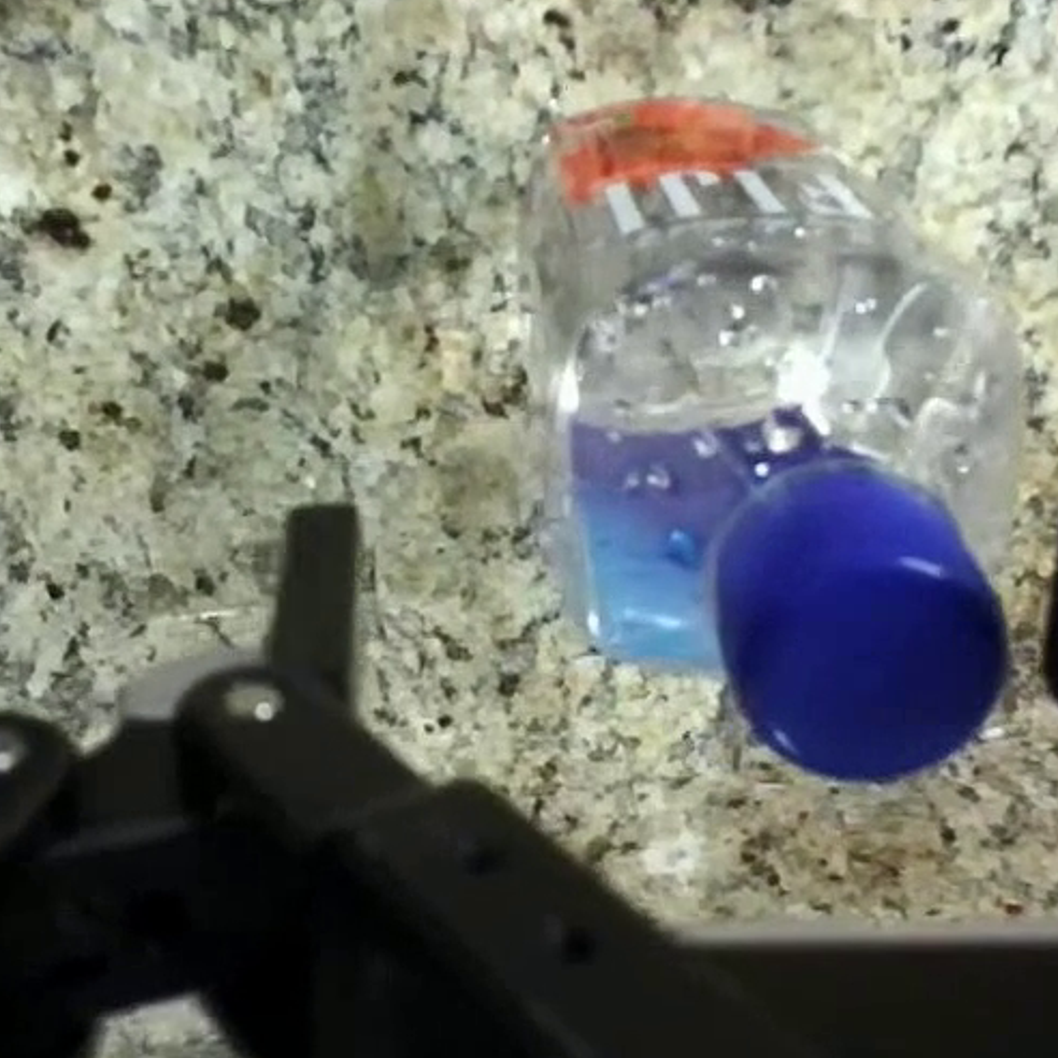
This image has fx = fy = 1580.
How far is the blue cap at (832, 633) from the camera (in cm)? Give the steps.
Real size ≈ 2.9 cm
Edges: (732, 692), (968, 555)
Size in the image = √((968 − 732)² + (692 − 555)²) = 273 px
Distance = focal length × real size ÷ size in the image = 1580 × 2.9 ÷ 273 = 16.8 cm
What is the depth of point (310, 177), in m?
0.333
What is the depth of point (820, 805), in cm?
36.8
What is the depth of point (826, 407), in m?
0.205
